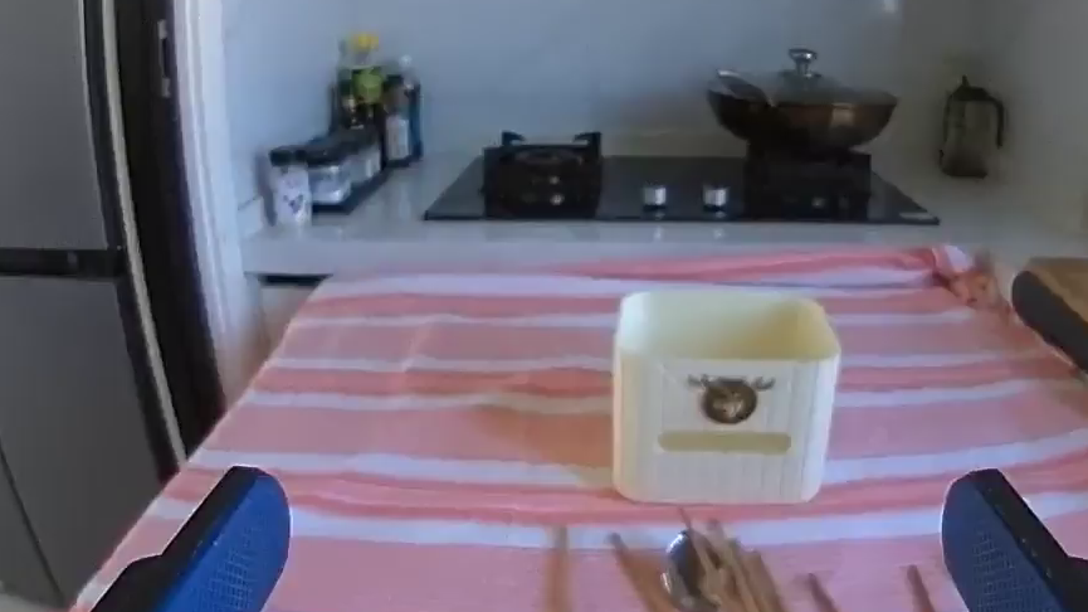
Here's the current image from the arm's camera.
- Would a 10 inches slot accommodate the cream utensil holder at pixel (721,377) widthwise?
- yes
- dist the cream utensil holder at pixel (721,377) to the chopstick at pixel (560,564)? Round it. Don't use digits.
- seven inches
